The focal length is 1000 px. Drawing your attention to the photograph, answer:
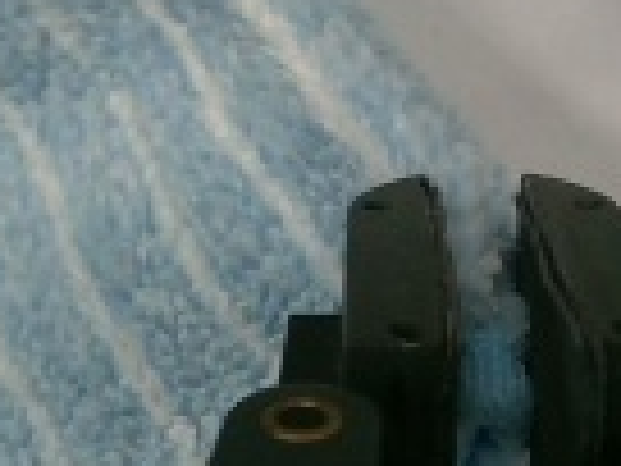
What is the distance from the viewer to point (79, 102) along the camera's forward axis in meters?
0.16

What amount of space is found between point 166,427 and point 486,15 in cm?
8.2

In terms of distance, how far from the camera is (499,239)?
3.90 inches

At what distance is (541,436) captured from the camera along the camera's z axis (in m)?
0.09

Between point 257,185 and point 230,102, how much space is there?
0.052 feet

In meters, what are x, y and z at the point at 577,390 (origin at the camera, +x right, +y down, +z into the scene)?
(0.020, 0.012, 0.074)

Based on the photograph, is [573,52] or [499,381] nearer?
[499,381]

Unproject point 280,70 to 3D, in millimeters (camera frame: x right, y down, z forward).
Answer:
(-4, -23, 138)

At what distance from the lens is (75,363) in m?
0.14

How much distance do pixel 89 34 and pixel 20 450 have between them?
0.07 metres

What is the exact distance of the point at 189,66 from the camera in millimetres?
149

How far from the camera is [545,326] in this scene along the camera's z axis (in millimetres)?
84

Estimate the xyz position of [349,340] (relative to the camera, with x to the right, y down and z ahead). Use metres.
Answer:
(0.003, 0.008, 0.075)

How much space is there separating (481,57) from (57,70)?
0.07 m

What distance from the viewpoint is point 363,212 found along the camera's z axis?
9.5cm

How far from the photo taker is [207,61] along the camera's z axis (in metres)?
0.15

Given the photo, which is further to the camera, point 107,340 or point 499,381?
point 107,340

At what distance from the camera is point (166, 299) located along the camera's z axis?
13.4 cm

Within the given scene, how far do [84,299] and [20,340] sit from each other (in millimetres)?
11
